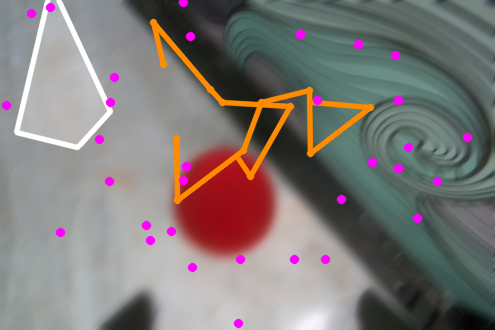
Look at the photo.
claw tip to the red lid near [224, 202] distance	2.4in
